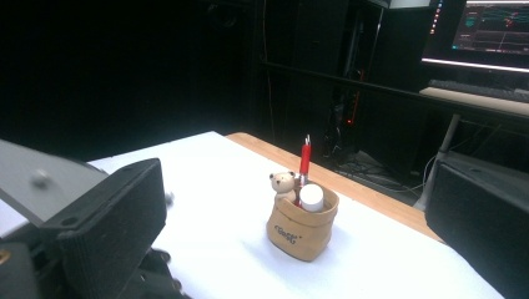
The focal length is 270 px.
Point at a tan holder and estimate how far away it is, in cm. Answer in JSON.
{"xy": [302, 226], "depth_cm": 31.3}
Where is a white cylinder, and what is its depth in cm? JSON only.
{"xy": [312, 198], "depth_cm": 29.3}
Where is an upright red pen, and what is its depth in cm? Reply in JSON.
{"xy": [305, 161], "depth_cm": 35.9}
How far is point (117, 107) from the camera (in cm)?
116.1
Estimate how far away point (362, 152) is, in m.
2.331
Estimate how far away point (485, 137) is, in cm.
162.0
